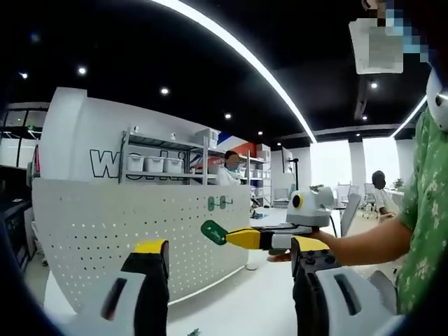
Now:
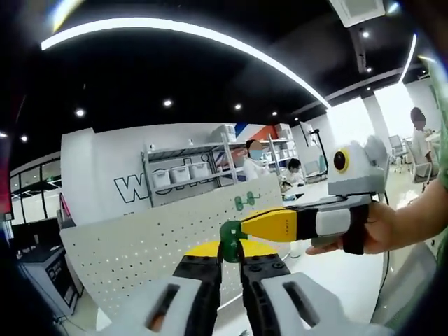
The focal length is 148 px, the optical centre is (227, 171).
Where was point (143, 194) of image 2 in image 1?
[113, 174]
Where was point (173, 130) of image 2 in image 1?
[160, 119]
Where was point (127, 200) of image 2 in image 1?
[96, 174]
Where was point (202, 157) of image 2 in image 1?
[179, 155]
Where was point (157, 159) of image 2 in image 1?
[137, 143]
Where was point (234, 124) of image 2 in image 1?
[219, 132]
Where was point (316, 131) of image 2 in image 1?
[295, 161]
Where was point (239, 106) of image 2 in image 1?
[230, 116]
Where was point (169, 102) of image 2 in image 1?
[166, 91]
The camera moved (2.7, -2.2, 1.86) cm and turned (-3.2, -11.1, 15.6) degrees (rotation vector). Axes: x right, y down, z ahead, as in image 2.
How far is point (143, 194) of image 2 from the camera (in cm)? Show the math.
In image 1: (113, 174)
Lens distortion: too large to triangulate
Estimated depth ≈ 229.4 cm
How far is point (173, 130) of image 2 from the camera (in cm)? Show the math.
In image 1: (160, 119)
Lens distortion: too large to triangulate
Estimated depth ≈ 288.7 cm
